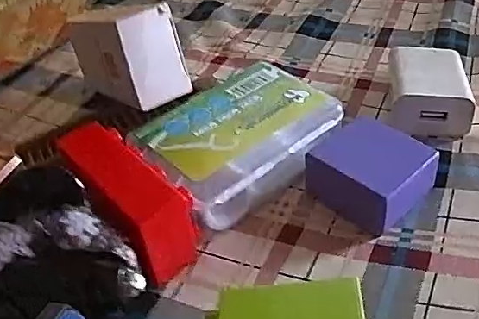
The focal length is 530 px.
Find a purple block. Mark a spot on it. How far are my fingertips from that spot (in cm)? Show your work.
Where the fingertips would meet: pixel (309, 303), depth ~ 12.9 cm
Purple block: pixel (368, 172), depth ~ 19.3 cm
Forward = object depth - fingertip depth = 19.3 - 12.9 = 6.4 cm
Right of the fingertips ~ 2.2 cm
Down from the fingertips ~ -3.1 cm
Total distance = sqrt(forward**2 + right**2 + down**2) = sqrt(6.4**2 + 2.2**2 + (-3.1)**2) = 7.4 cm
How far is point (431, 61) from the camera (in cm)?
25.2
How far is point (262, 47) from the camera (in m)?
0.304
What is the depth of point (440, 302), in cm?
16.5
